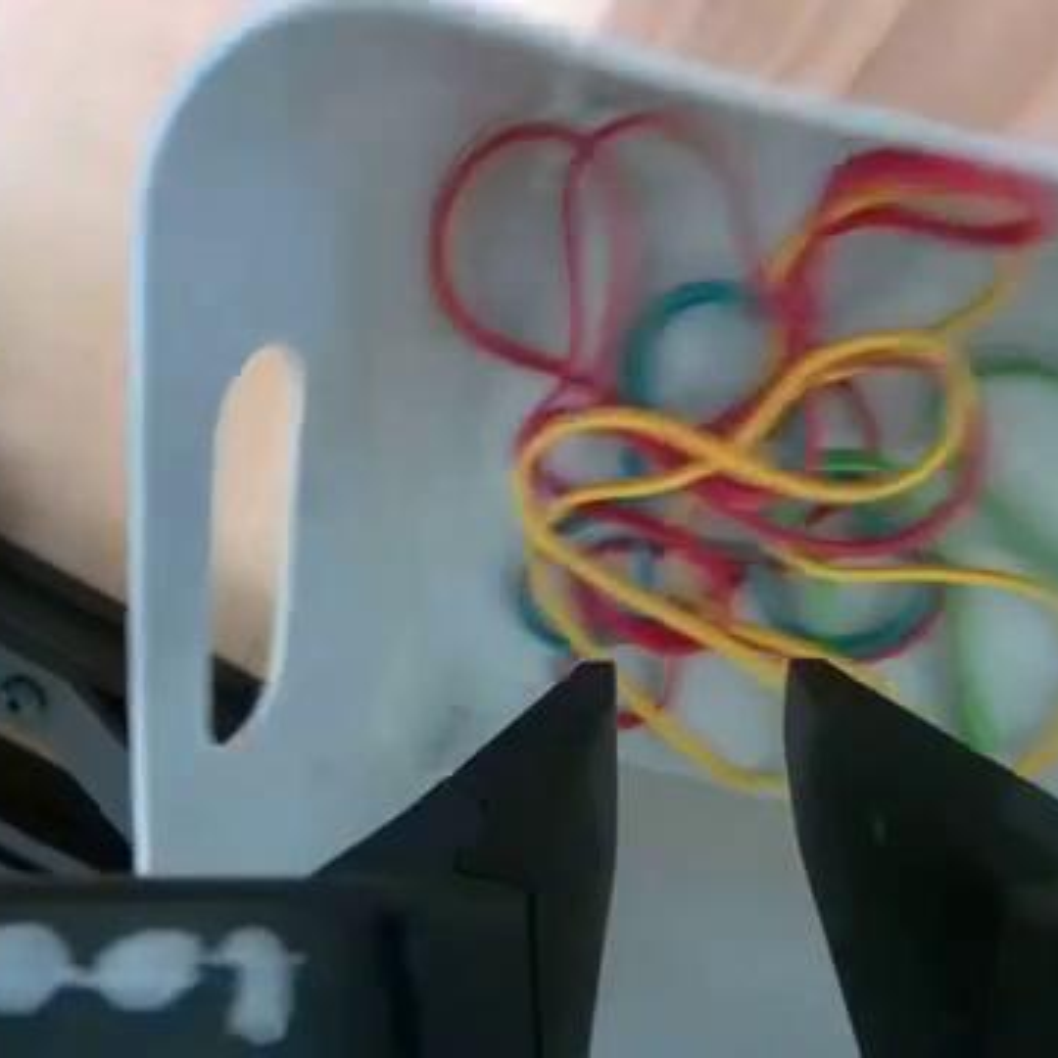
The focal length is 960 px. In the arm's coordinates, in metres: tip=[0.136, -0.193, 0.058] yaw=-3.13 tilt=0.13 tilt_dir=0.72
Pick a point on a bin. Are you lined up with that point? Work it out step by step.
Bin: pixel (265, 295)
Going straight down, the gripper lands at: (719, 505)
Gap right in the image: about -0.051 m
Gap up in the image: about 0.044 m
Image right, in the arm's axes = (cos(yaw), sin(yaw)) = (cos(-3.13), sin(-3.13)) = (-1.000, -0.012)
Image up, in the arm's axes = (-sin(yaw), cos(yaw)) = (0.012, -1.000)
Move = gap right * image right + gap up * image up = -0.051 * (-1.000, -0.012) + 0.044 * (0.012, -1.000) = (0.052, -0.043) m
New position = tip + move = (0.136, -0.193) + (0.052, -0.043) = (0.188, -0.236) m
Length of the move = sqrt(0.052^2 + (-0.043)^2) = 0.067 m
Lined up (within 0.02 m)? 0.067 >= 0.02, so no
